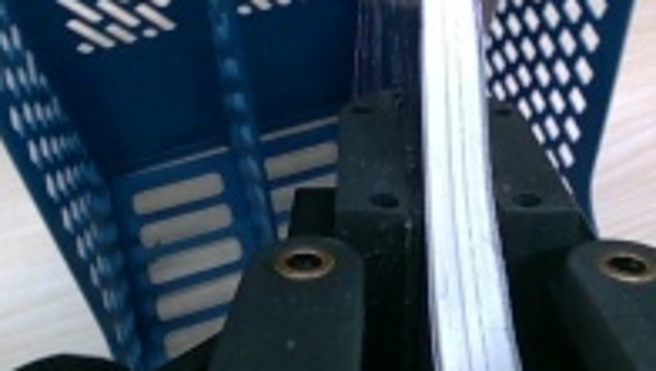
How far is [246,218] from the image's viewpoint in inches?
18.90

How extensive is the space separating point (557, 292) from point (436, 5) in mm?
36

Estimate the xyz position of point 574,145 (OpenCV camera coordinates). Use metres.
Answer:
(0.130, -0.021, 0.377)

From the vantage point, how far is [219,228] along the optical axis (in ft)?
1.57

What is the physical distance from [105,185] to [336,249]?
40.2 centimetres

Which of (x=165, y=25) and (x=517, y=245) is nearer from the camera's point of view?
(x=517, y=245)

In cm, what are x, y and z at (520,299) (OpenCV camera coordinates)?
(2.2, 1.3, 8.2)

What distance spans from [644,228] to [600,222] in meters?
0.03

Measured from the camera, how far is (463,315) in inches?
2.76

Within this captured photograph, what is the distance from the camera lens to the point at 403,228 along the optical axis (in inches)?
3.20

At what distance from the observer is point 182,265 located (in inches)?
18.42

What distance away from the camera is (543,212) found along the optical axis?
8.1 centimetres

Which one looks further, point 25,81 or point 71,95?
point 71,95

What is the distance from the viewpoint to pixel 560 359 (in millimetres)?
78

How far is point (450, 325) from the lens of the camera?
70mm

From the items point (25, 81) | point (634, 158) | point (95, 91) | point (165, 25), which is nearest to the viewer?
point (25, 81)

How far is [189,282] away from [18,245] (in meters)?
0.11

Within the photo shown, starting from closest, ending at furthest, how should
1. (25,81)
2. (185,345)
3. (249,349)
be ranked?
(249,349)
(25,81)
(185,345)

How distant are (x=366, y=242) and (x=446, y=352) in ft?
0.06

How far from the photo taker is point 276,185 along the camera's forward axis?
0.49 m

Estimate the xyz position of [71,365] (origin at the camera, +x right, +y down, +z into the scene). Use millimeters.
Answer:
(-22, 16, 66)

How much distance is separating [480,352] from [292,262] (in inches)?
0.83

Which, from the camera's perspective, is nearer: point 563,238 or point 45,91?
point 563,238
